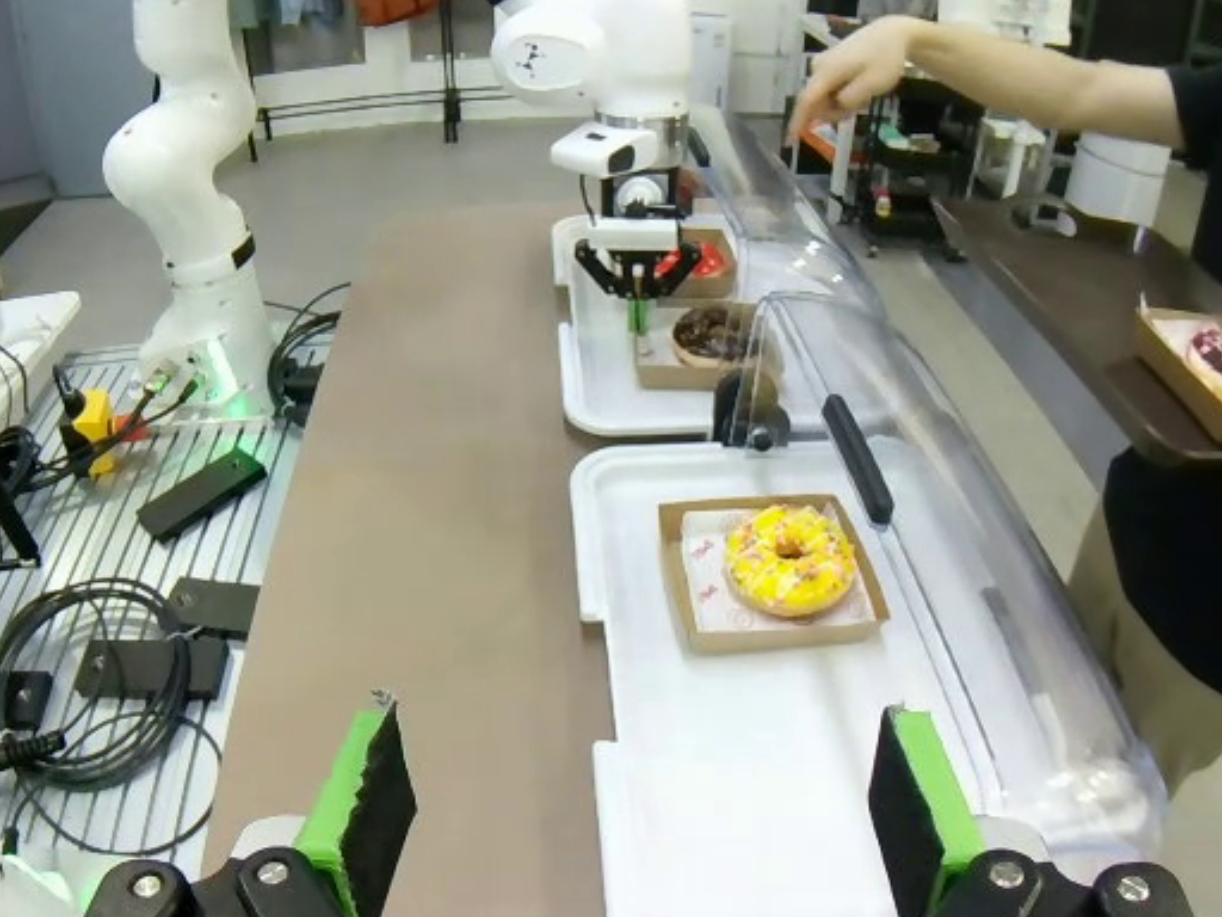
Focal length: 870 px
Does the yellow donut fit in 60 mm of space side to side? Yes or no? No
